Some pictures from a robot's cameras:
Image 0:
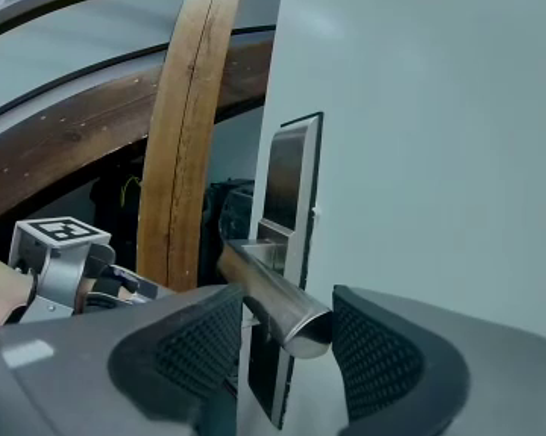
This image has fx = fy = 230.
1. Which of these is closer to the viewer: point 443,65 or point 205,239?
Point 443,65
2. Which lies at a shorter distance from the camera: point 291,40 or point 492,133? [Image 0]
Point 492,133
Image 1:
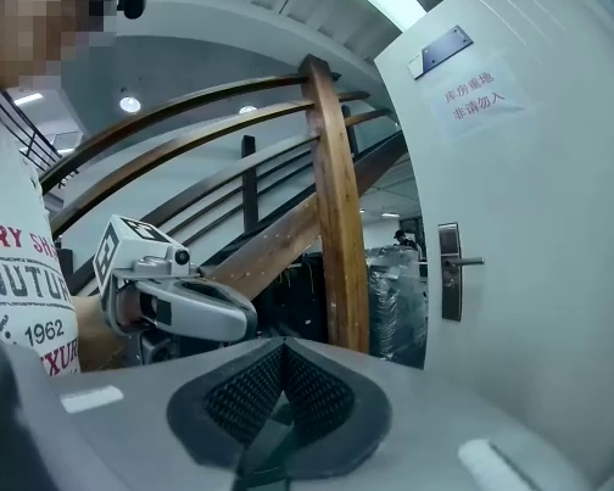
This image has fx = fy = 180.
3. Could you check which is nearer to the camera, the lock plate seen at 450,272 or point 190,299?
Point 190,299
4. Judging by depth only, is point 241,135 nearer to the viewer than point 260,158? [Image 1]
No
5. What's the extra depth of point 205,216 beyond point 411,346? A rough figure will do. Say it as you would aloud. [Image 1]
Ninety centimetres
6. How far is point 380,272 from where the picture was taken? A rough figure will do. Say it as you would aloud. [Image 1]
One hundred twenty-two centimetres
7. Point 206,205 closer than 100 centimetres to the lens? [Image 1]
No
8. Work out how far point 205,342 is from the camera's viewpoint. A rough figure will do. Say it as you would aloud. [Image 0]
Eight centimetres
